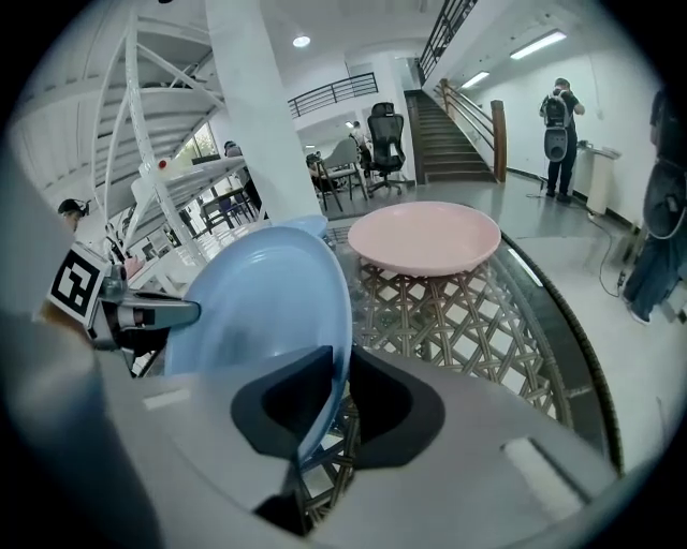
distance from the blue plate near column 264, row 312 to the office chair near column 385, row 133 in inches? 90.8 in
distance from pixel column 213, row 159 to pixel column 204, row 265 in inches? 230.7 in
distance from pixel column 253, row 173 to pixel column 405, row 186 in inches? 89.0 in
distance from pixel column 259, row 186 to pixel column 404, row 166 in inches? 88.0 in
